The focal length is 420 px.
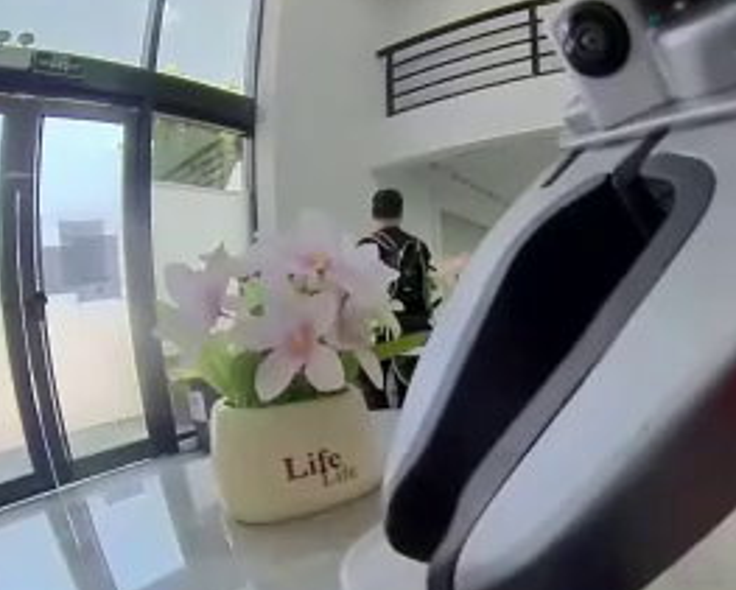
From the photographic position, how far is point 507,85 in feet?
11.869

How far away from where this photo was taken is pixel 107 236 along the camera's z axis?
293.2cm

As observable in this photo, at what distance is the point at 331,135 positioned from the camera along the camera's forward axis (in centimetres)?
410.5

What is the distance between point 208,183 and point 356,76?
1.878 meters

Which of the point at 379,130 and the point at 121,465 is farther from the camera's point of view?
the point at 379,130

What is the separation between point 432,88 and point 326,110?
1072 mm

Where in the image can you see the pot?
(295, 457)

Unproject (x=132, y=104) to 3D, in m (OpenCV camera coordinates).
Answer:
(-1.664, -1.434, 3.022)

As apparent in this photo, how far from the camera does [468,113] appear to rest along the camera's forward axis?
3.865m

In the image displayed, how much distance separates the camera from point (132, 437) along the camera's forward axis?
285.7cm

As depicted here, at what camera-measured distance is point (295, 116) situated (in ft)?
12.450

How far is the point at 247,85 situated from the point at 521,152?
8.719 feet

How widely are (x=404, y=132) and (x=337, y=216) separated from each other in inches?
42.78

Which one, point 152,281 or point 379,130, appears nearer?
point 152,281

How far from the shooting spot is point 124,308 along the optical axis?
296.2 cm

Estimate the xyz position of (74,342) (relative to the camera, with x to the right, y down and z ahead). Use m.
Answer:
(-1.979, 0.195, 2.681)

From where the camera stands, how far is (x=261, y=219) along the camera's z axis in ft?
12.220
